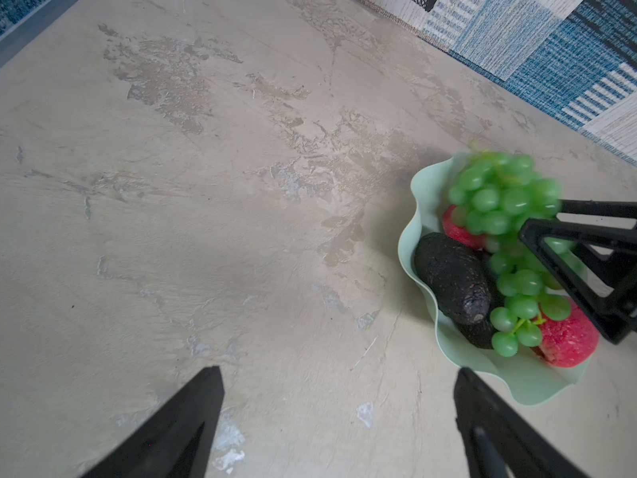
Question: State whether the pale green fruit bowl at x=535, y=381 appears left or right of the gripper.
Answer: right

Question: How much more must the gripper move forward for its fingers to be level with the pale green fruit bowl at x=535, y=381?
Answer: about 8.9 cm

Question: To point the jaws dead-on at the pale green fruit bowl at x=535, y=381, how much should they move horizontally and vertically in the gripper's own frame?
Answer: right 17.3 cm and down 12.3 cm

